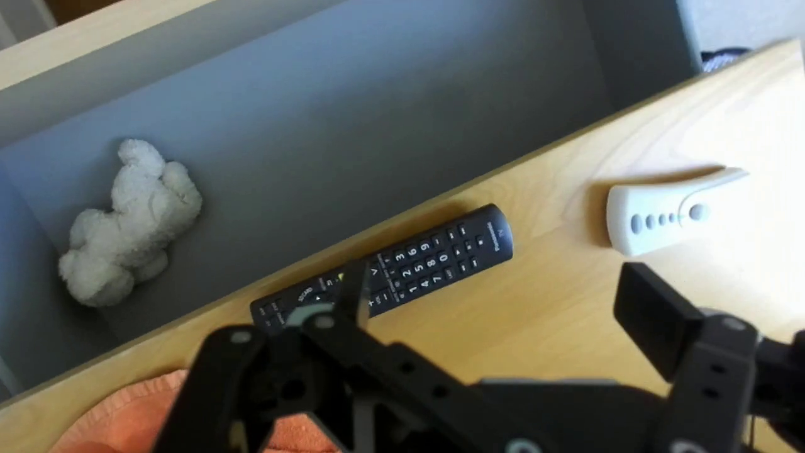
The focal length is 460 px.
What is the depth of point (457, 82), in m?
0.585
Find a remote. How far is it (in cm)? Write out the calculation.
Position in the image: (661, 214)
Opposite edges: (606, 223), (743, 201)
Apparent size = sqrt((743 - 606)**2 + (223 - 201)**2) = 139 px
Physical size ~ 11.2 cm
Distance = focal length * physical size / apparent size = 460 * 11.2 / 139 = 37.1 cm
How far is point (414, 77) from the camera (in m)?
0.577
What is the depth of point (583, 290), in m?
0.420
